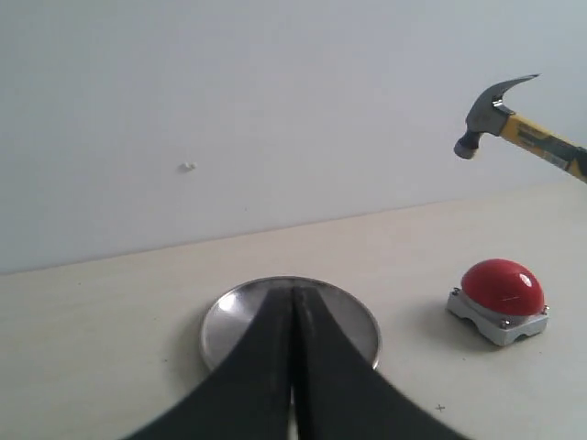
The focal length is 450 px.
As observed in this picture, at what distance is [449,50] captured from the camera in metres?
0.740

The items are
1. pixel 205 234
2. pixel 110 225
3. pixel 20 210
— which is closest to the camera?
pixel 20 210

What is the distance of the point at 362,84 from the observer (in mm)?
701

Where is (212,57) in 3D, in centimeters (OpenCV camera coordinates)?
(-10.4, -18.6, 59.1)

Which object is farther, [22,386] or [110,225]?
[110,225]

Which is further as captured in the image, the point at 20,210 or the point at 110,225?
the point at 110,225

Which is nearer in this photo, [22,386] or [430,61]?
[22,386]

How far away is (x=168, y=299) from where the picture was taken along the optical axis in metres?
0.575

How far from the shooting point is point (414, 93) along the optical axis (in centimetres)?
74.7

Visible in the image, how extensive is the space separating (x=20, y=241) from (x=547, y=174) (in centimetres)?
99.3

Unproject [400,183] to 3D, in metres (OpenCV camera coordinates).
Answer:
(0.198, -0.029, 0.824)

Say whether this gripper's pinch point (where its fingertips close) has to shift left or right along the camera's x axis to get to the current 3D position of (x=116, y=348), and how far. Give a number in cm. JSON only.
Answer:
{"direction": "left", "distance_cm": 19.1}

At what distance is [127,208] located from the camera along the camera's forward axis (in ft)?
2.083

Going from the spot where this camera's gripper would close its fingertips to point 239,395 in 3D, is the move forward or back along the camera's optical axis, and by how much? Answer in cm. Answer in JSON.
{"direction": "back", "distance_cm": 5.0}

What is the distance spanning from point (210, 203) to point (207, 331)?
23.2cm

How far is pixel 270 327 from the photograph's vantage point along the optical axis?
9.2 cm

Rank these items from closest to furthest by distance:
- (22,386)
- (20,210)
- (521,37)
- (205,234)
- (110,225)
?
(22,386), (20,210), (110,225), (205,234), (521,37)

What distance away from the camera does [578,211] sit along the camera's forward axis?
88.4cm

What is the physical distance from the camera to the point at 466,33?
0.738 m

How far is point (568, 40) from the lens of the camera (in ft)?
2.740

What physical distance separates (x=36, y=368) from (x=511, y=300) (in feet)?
1.675

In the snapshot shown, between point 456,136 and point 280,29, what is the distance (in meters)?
0.400

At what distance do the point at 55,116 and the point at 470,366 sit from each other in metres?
0.555

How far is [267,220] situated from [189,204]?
0.135 meters

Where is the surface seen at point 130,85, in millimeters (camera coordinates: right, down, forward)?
(-201, -142, 567)

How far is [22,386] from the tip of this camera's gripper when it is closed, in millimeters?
440

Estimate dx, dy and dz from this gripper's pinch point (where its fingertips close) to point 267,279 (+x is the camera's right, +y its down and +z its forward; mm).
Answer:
(-34, 73, 474)
